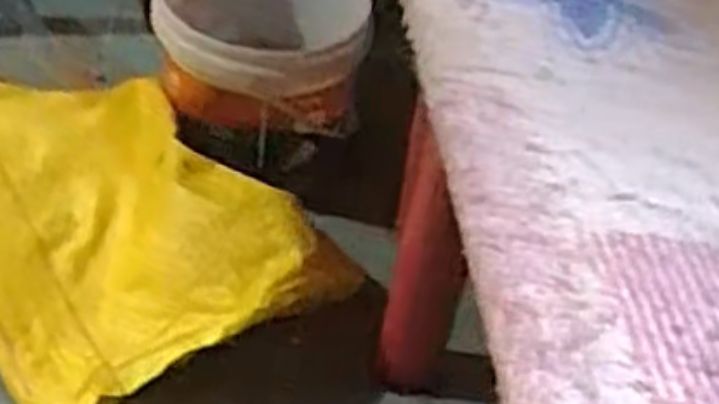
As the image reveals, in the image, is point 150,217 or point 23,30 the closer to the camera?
point 150,217

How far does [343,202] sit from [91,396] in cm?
35.0

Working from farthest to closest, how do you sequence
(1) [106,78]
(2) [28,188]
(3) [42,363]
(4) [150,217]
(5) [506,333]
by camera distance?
(1) [106,78] → (2) [28,188] → (4) [150,217] → (3) [42,363] → (5) [506,333]

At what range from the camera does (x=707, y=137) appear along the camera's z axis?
445 mm

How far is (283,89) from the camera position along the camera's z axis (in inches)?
38.92

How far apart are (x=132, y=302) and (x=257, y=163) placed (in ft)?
0.785

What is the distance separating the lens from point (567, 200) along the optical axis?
400 mm

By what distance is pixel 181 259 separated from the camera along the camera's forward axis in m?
0.922

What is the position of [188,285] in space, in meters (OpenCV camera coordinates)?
(-0.142, 0.069, 0.909)

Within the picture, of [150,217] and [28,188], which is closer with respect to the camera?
[150,217]

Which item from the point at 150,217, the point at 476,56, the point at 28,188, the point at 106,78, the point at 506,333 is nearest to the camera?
the point at 506,333

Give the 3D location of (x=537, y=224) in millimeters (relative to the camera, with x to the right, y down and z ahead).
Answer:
(63, 8, 393)

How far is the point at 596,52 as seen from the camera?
1.540ft

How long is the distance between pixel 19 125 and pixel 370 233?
1.199 feet

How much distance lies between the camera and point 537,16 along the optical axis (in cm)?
48.0

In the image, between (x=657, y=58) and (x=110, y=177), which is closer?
(x=657, y=58)

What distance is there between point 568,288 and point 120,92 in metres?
0.798

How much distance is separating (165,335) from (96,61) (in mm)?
454

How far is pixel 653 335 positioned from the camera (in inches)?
14.02

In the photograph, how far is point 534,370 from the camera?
13.70 inches

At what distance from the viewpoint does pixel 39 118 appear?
109.7 centimetres

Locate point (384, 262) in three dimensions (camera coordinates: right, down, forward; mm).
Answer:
(25, 62, 1115)

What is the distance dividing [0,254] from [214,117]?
0.806 feet
